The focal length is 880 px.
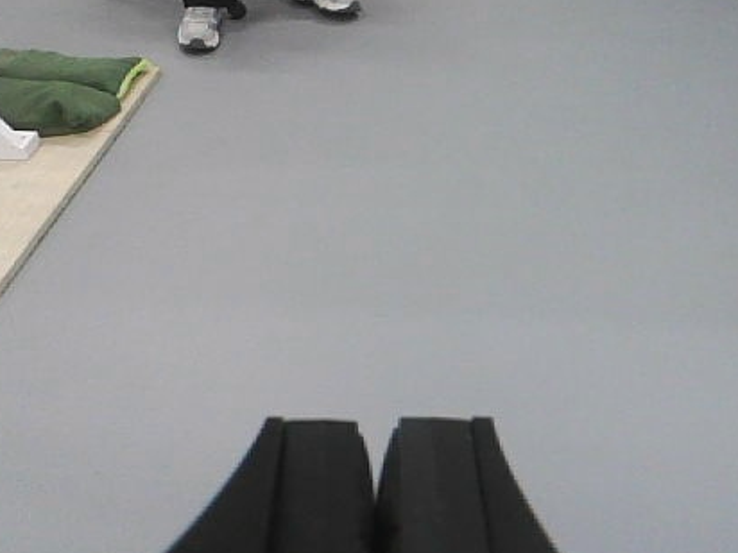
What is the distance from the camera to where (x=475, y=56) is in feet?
7.428

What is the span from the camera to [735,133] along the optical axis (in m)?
1.883

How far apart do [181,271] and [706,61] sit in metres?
1.398

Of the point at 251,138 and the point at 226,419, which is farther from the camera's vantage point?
the point at 251,138

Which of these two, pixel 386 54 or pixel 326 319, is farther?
pixel 386 54

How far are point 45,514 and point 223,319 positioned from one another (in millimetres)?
424

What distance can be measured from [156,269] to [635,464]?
890mm

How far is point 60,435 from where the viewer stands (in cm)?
129.4

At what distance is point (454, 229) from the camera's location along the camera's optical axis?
1.657m

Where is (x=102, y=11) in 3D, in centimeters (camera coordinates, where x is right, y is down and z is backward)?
(-79.7, -79.5, -266.0)

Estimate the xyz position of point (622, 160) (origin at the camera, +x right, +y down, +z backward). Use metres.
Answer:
(0.523, -0.241, -1.820)

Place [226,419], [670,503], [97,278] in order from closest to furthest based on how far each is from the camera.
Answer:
[670,503] → [226,419] → [97,278]

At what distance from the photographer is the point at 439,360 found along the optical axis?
4.513 ft

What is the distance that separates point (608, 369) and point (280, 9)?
1679 mm

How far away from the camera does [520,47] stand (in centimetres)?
230.0

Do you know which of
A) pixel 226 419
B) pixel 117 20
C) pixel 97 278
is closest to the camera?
pixel 226 419

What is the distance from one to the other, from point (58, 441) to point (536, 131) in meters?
1.181

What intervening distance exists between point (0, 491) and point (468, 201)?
966 millimetres

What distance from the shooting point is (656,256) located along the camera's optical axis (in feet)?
5.100

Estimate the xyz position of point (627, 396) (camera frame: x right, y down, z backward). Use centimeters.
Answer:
(37.7, 17.5, -129.4)

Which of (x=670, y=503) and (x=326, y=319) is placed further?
(x=326, y=319)

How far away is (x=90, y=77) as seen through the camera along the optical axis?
2.133 meters

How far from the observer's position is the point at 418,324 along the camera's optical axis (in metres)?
1.446
